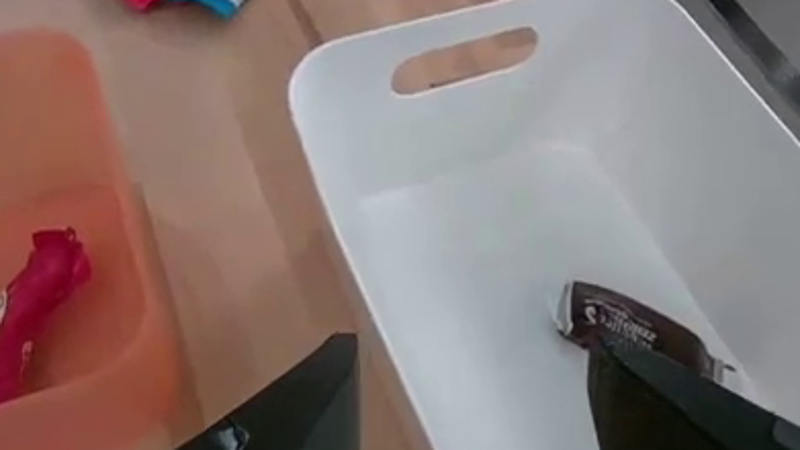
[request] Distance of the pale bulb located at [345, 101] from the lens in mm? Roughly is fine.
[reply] No pale bulb visible.
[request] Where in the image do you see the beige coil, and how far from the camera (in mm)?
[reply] No beige coil visible.
[request] Where in the image can you see the white tray?
[reply] [741, 242]
